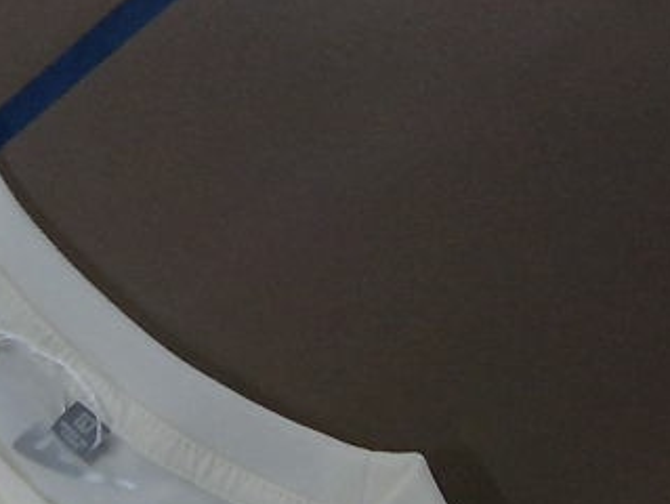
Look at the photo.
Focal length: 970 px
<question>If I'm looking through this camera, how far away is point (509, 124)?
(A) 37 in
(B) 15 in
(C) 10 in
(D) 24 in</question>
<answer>C</answer>
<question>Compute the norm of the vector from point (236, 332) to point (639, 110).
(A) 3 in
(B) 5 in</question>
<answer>B</answer>
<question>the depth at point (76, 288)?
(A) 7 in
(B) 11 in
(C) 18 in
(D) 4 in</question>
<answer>B</answer>
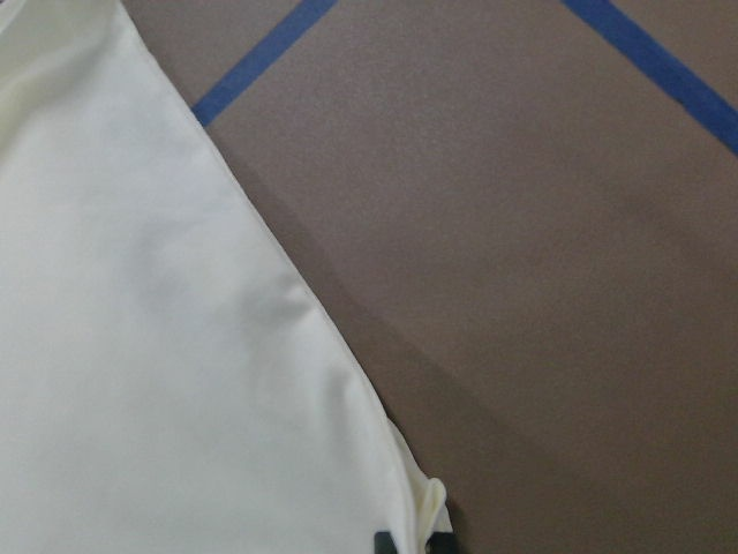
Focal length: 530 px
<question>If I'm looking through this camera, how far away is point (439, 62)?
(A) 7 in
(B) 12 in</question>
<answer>A</answer>
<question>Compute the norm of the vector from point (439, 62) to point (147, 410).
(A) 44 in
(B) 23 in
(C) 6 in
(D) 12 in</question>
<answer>C</answer>
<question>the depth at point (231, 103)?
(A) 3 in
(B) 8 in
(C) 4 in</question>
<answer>B</answer>
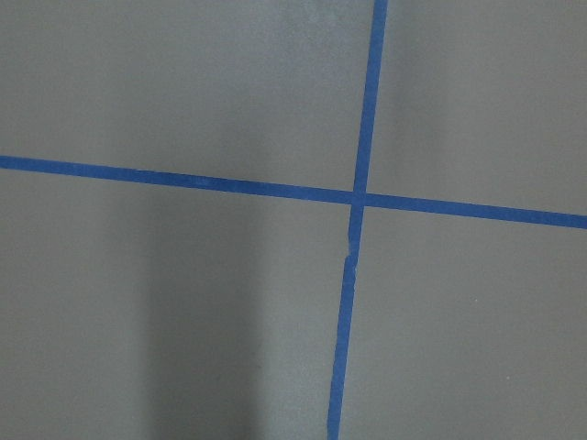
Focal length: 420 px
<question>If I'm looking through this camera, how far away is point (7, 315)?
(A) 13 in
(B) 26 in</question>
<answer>A</answer>
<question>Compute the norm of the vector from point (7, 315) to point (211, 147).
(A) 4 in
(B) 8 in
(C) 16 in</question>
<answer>B</answer>
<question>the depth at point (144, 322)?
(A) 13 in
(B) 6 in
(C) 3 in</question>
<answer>A</answer>
